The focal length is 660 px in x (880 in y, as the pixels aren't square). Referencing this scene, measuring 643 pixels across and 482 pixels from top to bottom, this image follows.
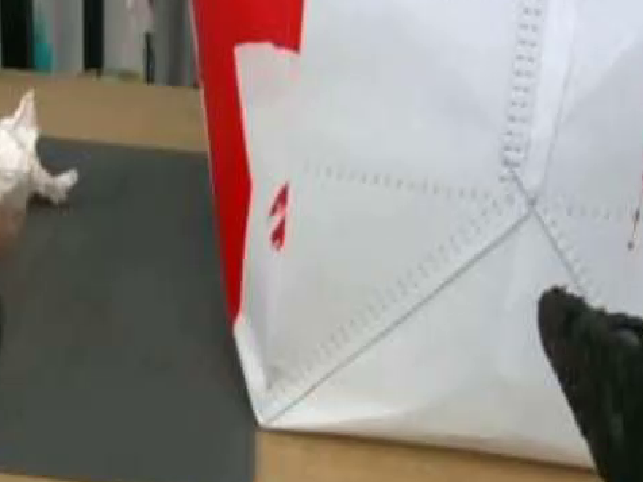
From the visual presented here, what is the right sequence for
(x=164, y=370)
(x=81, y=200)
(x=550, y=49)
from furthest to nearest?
(x=81, y=200) > (x=164, y=370) > (x=550, y=49)

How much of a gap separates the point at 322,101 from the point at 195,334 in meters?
0.138

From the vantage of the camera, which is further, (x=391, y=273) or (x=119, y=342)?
(x=119, y=342)

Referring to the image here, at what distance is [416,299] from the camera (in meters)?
0.297

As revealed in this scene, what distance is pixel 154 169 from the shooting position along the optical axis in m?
0.574

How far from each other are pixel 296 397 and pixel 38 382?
0.421ft

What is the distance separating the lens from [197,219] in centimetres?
49.8

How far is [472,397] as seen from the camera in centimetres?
30.7

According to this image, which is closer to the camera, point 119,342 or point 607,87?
point 607,87

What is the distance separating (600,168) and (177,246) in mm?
273

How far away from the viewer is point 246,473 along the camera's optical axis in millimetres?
286

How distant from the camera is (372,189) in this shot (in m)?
0.289

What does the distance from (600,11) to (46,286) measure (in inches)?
12.02

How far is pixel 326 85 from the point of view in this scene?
11.13 inches

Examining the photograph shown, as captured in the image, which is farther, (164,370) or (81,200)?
(81,200)

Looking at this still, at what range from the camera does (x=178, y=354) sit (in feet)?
1.141

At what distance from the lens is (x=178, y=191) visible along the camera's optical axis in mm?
540

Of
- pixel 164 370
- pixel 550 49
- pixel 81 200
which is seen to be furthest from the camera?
pixel 81 200

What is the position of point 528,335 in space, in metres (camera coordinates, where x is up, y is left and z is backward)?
(-0.032, -0.089, -0.302)

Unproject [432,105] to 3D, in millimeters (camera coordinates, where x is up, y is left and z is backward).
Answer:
(41, -44, -281)

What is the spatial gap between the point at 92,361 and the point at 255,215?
10.8cm

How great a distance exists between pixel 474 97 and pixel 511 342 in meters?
0.082

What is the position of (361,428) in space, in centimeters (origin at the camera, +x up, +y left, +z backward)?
(-6.7, -1.8, -31.0)
